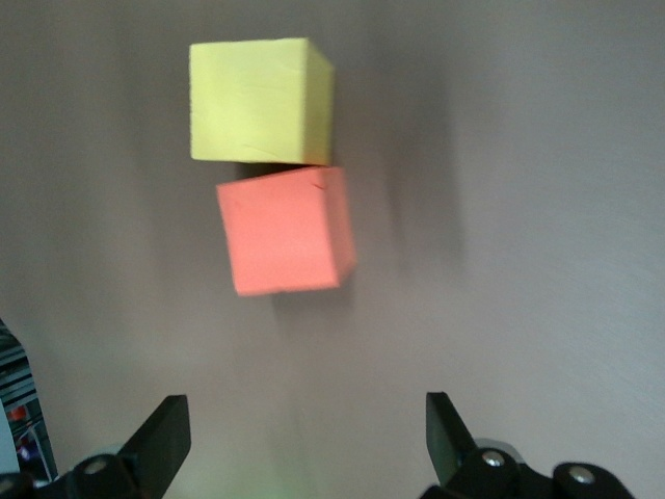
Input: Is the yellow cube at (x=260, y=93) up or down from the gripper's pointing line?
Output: Up.
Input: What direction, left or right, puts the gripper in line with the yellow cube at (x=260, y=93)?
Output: Left.
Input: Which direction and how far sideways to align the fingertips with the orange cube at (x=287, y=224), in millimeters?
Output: Left by 14 millimeters.
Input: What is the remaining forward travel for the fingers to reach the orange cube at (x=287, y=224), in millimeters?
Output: 57 millimeters.
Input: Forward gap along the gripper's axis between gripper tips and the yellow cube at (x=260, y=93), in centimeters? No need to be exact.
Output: 6 centimeters.
